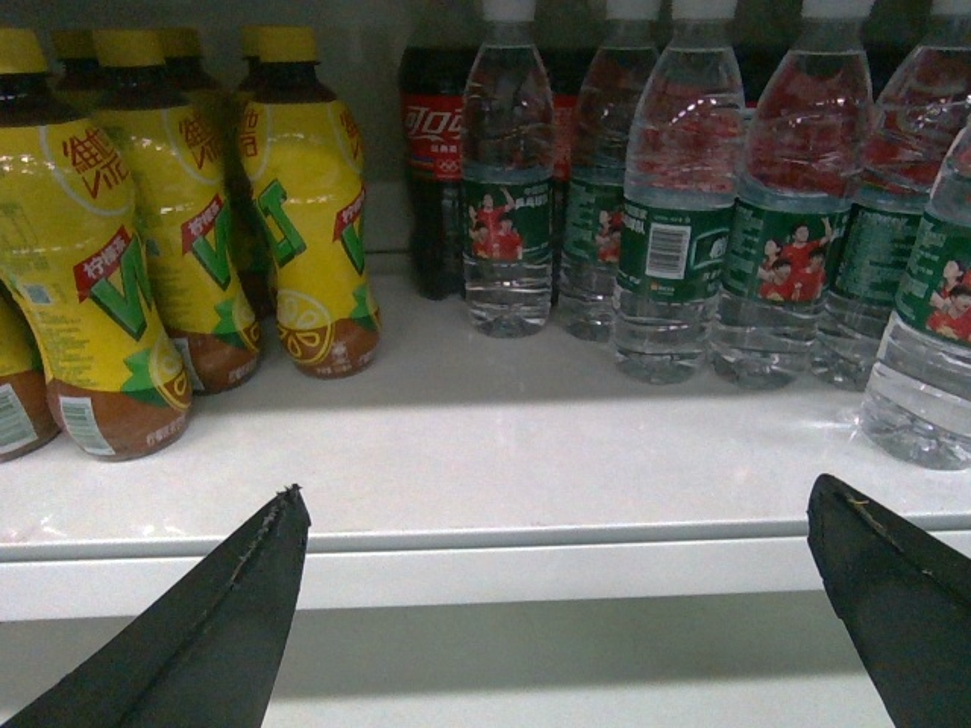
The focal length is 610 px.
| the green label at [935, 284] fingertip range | 27.9cm |
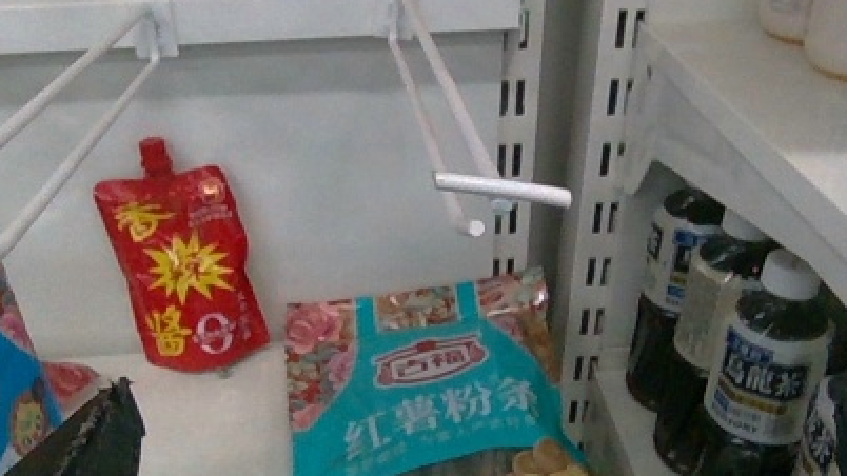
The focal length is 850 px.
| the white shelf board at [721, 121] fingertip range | 38.3cm |
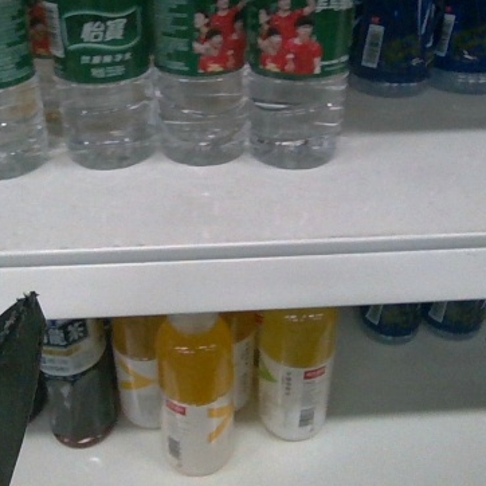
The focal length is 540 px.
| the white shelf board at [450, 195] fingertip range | 26.1cm |
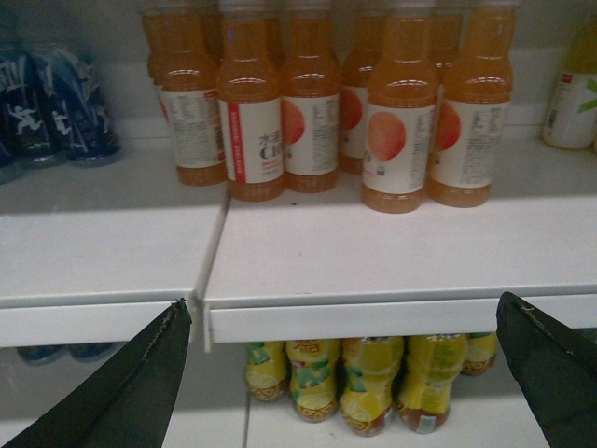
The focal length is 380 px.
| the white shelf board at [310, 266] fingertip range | 20.6cm |
